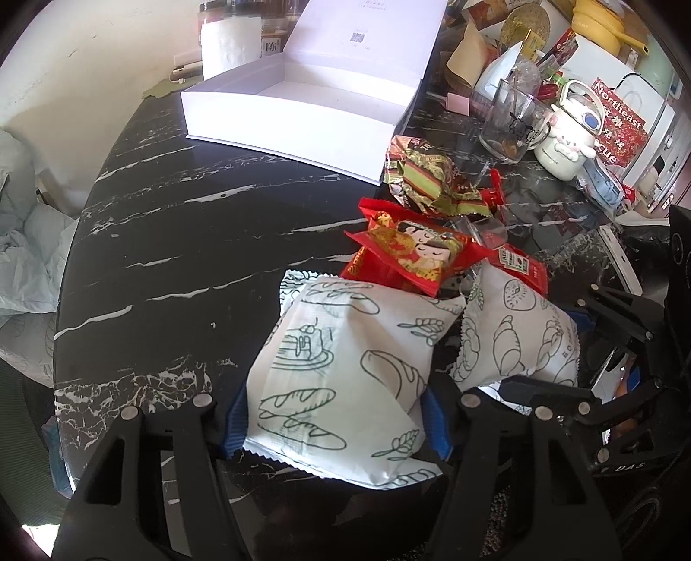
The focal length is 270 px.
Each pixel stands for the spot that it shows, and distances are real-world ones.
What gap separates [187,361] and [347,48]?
0.429 meters

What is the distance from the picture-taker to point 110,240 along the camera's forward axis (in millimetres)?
157

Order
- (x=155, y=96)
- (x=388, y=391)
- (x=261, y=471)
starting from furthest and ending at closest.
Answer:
(x=155, y=96)
(x=261, y=471)
(x=388, y=391)

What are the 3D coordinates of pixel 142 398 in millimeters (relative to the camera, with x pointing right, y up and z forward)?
(-109, -68, 107)

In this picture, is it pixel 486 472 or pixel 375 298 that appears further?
pixel 375 298

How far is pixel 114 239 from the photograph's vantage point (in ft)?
0.515

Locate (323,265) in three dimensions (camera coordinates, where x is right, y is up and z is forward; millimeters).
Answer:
(-9, 7, 168)

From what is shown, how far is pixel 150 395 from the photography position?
10.9cm

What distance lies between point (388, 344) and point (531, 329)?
0.075 metres

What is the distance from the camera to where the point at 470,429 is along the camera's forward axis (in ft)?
0.193

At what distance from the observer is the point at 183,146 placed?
226mm

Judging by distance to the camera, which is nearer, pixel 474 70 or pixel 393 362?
pixel 393 362

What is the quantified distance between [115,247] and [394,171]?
21.7 cm

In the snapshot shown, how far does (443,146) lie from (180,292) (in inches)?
12.48

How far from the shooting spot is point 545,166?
324 millimetres

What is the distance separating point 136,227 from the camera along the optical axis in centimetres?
16.5

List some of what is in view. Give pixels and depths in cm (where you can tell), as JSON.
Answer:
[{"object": "red snack packet", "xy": [410, 255], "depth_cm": 11.4}, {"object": "white character cup", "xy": [566, 138]}, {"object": "white bread packet", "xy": [341, 367], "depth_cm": 7.9}, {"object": "black marble table", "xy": [173, 242], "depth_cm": 16.3}]

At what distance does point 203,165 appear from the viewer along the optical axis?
0.209m
